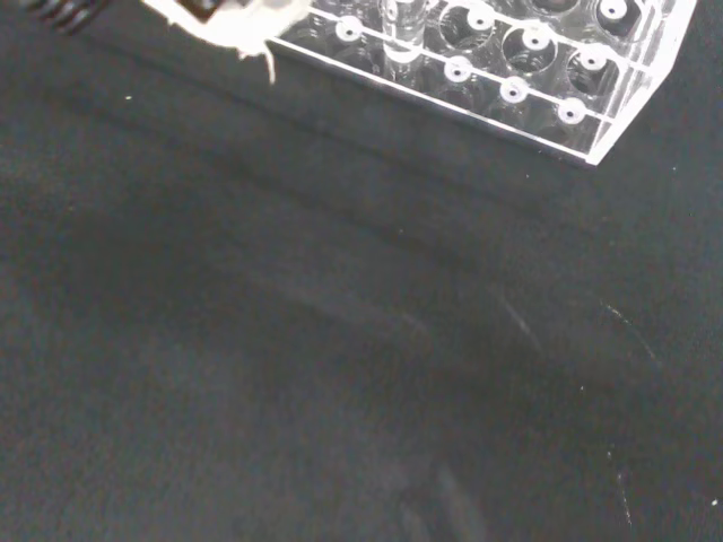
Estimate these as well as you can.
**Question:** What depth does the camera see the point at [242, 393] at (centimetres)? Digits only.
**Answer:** 25.7

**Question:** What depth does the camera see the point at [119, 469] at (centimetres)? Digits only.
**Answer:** 25.3

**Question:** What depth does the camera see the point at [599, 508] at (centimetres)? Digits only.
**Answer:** 24.5

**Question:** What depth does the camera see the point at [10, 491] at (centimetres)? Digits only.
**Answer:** 25.2

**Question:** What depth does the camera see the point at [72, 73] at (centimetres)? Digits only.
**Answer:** 28.9

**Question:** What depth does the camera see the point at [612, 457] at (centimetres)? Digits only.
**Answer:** 24.9

